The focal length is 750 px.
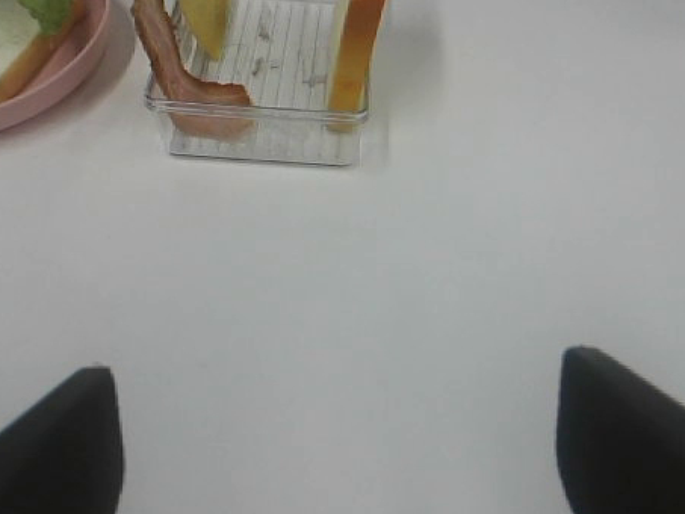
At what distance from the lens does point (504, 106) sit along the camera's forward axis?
511mm

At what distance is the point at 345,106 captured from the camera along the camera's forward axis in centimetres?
46.5

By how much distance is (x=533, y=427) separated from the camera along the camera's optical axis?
14.79 inches

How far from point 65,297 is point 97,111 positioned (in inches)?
5.77

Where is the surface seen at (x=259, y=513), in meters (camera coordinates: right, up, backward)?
(-0.037, -0.114, -0.345)

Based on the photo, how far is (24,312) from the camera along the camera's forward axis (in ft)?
1.310

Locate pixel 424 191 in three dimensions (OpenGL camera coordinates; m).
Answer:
(0.050, 0.041, -0.464)

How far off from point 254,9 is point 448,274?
271mm

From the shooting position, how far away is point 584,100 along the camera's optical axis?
519mm

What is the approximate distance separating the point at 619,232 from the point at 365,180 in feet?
0.503

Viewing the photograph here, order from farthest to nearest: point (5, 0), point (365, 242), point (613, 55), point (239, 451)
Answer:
point (613, 55) > point (5, 0) > point (365, 242) > point (239, 451)

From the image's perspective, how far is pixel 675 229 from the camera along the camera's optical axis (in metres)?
0.455

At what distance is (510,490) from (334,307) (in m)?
0.125

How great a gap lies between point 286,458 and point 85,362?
11.4 centimetres

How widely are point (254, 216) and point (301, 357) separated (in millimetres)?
98

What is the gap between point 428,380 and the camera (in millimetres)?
387

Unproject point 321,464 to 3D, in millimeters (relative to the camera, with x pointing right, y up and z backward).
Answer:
(-10, -96, -359)

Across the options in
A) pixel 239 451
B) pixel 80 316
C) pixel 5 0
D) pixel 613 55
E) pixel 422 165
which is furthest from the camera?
pixel 613 55

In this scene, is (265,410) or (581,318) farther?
(581,318)

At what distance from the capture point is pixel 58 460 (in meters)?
0.095

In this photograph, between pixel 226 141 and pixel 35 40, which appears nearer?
pixel 226 141

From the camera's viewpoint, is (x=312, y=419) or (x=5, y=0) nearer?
(x=312, y=419)

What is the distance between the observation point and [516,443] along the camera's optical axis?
1.216 feet
